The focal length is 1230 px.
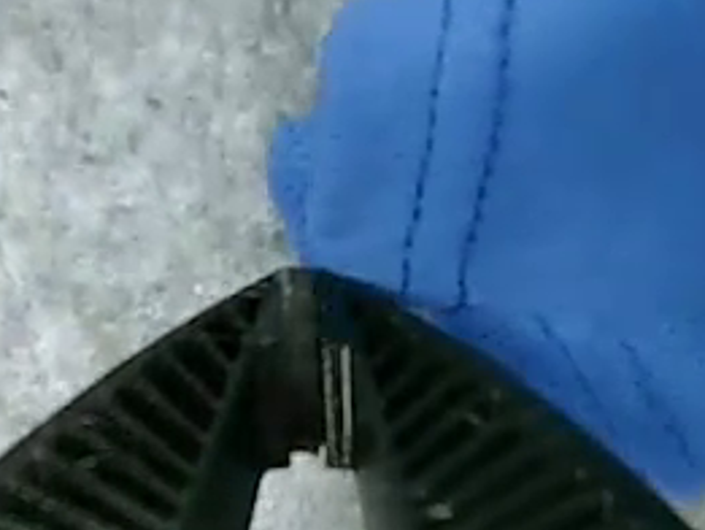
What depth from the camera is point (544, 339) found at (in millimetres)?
131

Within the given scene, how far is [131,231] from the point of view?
131 millimetres

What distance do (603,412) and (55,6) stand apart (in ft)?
0.234

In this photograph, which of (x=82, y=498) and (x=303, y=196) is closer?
(x=82, y=498)

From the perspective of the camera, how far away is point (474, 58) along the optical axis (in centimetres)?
11.7

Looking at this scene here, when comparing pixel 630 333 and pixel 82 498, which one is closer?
pixel 82 498

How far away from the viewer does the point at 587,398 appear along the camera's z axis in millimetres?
134

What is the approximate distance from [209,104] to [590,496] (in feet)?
0.181

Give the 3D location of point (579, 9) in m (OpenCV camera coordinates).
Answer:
(0.022, -0.024, 0.115)

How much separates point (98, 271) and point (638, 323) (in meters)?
0.057

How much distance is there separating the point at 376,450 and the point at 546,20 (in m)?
0.043

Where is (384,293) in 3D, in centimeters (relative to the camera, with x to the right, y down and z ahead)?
(0.3, 0.3, 12.6)

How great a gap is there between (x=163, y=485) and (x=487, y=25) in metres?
0.052

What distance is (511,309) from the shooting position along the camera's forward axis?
0.129m

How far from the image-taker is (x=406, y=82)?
11.9 cm

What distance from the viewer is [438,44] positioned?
0.118 meters

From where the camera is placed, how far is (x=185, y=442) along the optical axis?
0.347 ft

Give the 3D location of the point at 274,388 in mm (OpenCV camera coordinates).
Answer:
(-7, 12, 119)

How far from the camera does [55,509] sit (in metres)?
0.096

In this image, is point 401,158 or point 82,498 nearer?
point 82,498
